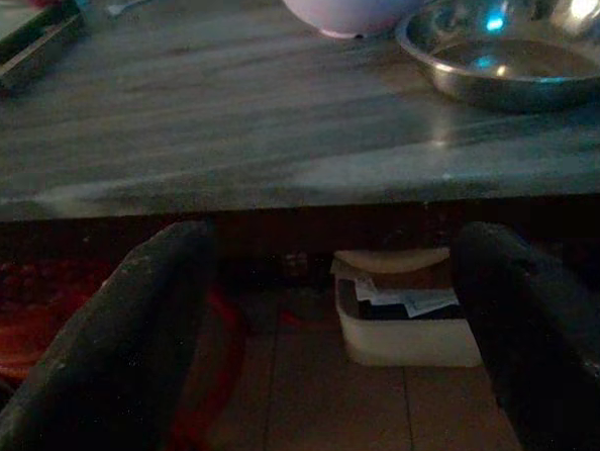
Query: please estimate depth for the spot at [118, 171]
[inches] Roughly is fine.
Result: 10
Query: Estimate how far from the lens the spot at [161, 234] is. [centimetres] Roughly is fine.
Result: 9
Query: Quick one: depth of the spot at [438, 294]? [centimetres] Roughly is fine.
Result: 70
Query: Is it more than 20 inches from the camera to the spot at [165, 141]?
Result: No
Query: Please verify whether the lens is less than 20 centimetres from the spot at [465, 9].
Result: No
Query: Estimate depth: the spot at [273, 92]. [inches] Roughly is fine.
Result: 11
